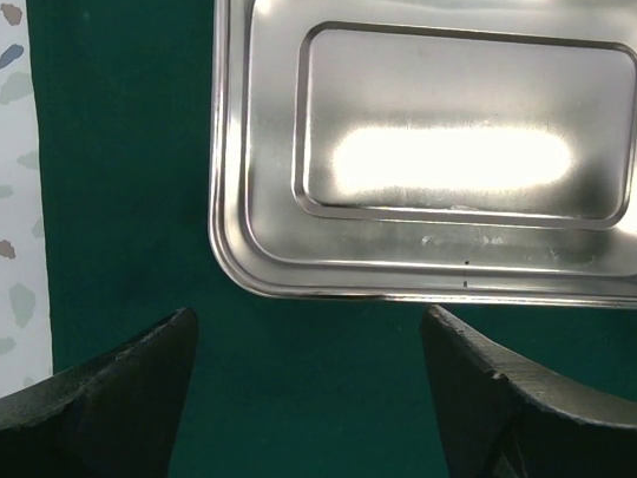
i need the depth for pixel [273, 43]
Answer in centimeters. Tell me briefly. 23.0 centimeters, roughly.
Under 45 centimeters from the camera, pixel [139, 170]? yes
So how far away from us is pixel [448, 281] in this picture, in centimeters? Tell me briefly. About 24.2 centimeters from the camera.
